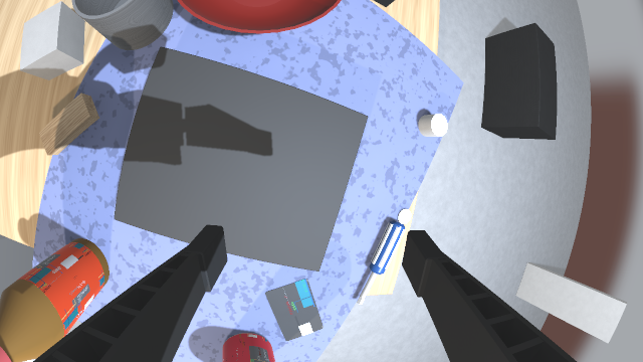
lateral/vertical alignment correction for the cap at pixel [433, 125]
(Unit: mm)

139 right; 40 up

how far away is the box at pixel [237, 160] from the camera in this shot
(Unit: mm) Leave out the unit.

221

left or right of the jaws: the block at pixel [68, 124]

left

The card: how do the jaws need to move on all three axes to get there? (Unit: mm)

29 left; 179 down; 154 forward

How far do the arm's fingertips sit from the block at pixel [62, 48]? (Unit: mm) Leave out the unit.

297

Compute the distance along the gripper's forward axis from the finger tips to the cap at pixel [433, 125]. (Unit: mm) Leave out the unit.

209

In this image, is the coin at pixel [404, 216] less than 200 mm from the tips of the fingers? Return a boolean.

false

